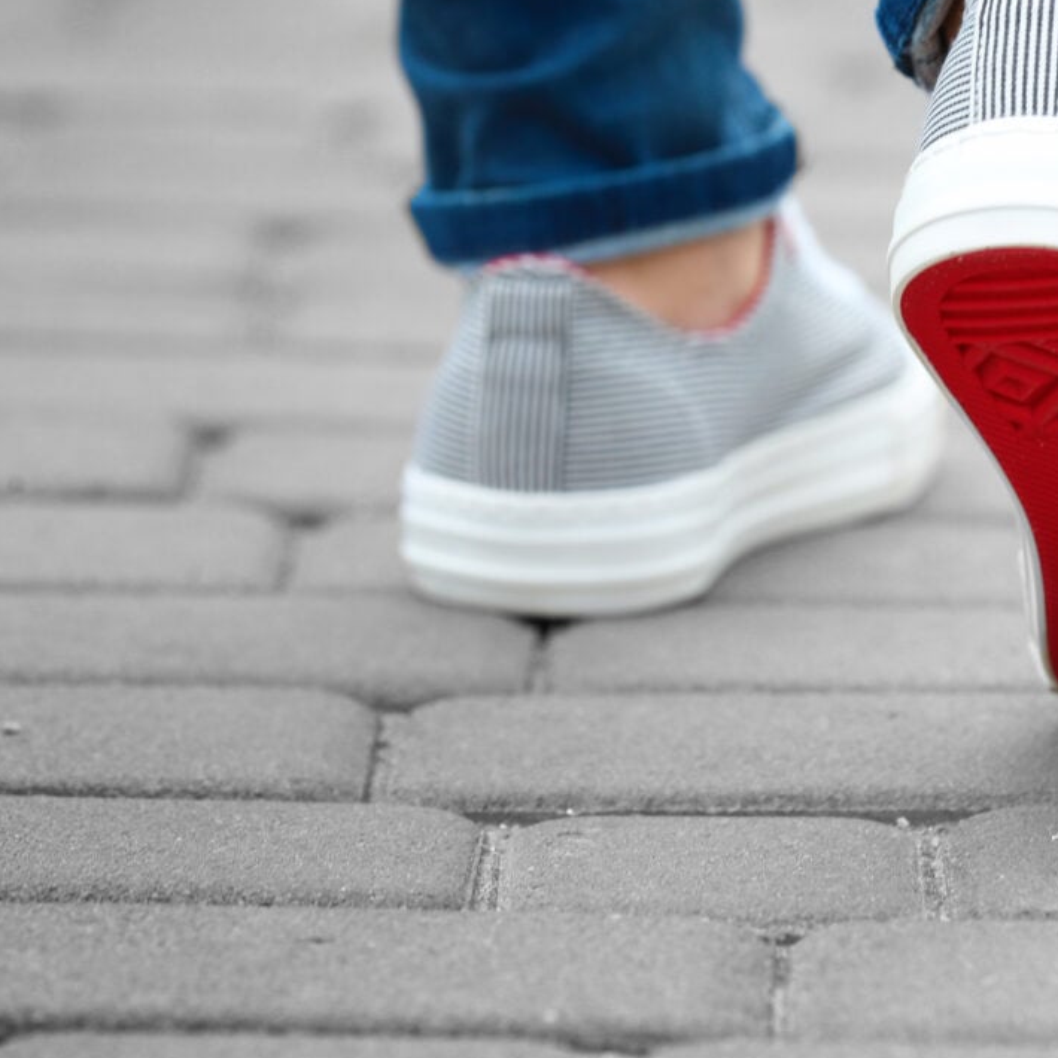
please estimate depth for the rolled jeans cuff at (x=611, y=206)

98.3 centimetres

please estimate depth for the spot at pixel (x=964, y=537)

106.0 centimetres

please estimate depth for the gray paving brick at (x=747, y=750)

89.0 centimetres

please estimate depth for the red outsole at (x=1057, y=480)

81.7 centimetres

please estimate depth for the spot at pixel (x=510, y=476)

99.0 centimetres

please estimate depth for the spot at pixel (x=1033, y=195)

74.6 centimetres

